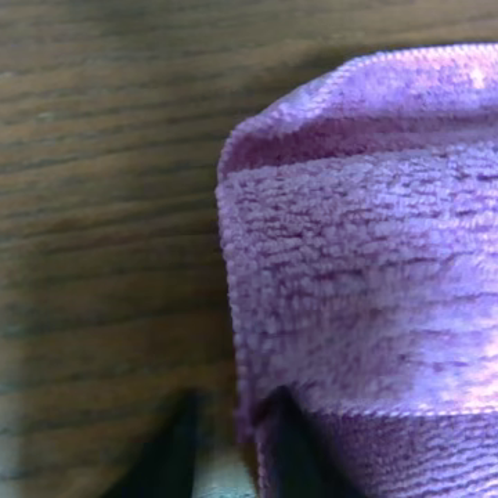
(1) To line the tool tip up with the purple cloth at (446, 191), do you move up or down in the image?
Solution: up
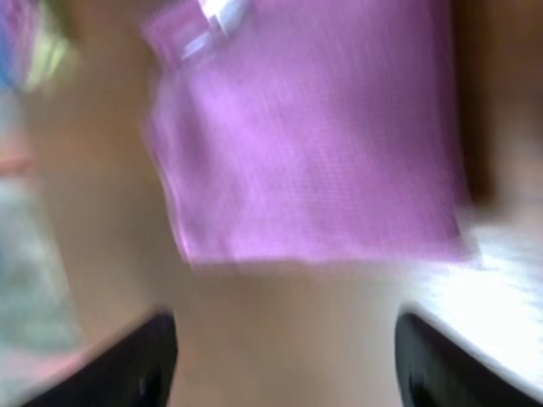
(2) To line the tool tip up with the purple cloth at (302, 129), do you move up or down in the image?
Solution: up
